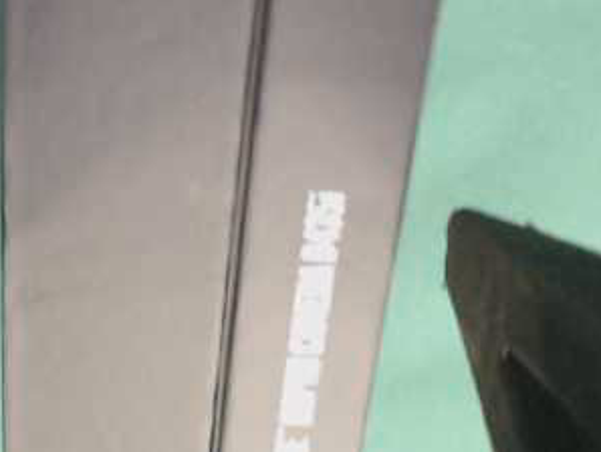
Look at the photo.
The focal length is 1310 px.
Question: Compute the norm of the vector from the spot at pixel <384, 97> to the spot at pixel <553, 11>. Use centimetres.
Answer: 10.4

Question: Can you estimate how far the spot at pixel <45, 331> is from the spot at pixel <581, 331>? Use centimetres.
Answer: 8.7

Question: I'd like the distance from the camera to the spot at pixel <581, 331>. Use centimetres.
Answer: 11.6

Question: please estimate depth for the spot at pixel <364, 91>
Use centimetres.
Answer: 16.1

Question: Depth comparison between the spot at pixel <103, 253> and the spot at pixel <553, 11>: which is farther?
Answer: spot at pixel <553, 11>

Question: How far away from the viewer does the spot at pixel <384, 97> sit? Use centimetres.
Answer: 16.2

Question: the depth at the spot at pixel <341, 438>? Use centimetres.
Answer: 19.0

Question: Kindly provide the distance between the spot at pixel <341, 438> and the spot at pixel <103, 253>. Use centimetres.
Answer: 4.5

